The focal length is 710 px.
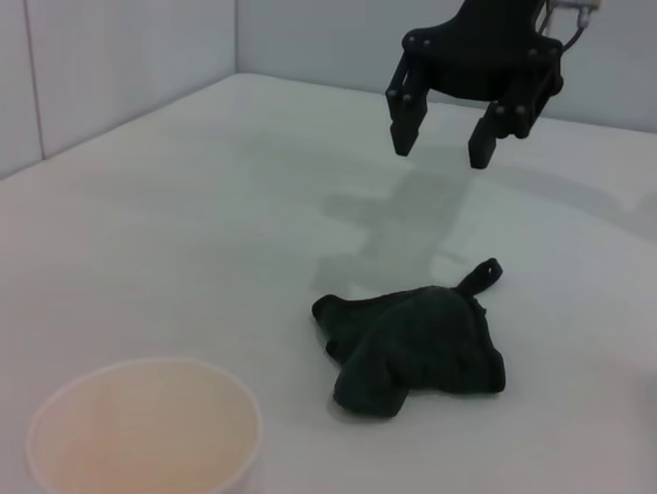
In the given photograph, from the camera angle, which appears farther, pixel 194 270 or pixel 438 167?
pixel 438 167

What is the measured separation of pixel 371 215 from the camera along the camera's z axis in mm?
575

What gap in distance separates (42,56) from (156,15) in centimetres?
17.4

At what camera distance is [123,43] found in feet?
2.276

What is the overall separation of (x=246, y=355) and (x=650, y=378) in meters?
0.230

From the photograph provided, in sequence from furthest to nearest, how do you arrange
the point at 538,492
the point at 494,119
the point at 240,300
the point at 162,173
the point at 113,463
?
1. the point at 162,173
2. the point at 240,300
3. the point at 494,119
4. the point at 538,492
5. the point at 113,463

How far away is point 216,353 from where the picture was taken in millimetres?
398

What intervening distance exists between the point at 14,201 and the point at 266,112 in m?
0.322

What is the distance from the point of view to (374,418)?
361 millimetres

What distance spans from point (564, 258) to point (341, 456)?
0.275m

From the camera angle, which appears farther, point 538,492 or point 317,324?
point 317,324

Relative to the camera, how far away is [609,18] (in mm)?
786

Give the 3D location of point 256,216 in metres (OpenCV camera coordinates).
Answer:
(-0.057, -0.024, 0.558)

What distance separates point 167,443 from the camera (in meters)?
0.261

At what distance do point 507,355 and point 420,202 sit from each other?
0.216 m

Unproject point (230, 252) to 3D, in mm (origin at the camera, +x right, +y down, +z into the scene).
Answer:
(-69, 4, 503)

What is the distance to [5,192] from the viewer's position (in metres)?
0.560

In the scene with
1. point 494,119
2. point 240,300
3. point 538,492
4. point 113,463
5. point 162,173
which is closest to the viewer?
point 113,463

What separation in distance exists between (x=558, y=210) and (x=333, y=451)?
0.361 m

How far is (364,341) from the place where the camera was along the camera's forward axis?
1.242 feet

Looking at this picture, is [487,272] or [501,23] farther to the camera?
[487,272]

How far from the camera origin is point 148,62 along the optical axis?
0.743m

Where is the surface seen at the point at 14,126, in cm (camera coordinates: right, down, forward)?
(-25.5, -9.8, 58.4)
